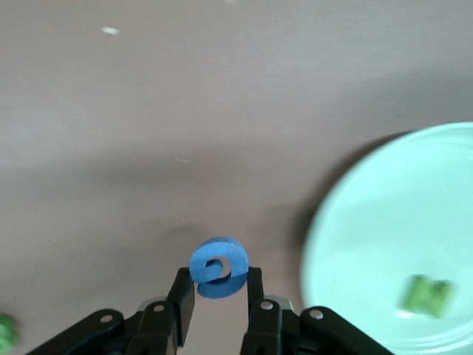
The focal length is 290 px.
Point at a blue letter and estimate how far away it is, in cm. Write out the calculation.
Position in the image: (217, 266)
Opposite edges: (206, 241), (233, 294)
Span in the image = sqrt((233 - 206)^2 + (294 - 241)^2) = 59 px
True span ≈ 3.2 cm
Distance from the camera = focal length * true span / span in the image = 290 * 3.2 / 59 = 15.7 cm
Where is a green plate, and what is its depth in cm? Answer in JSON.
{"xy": [369, 244], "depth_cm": 21.7}
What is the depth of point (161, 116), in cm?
20.0
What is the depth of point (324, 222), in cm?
20.5
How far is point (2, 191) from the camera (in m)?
0.208
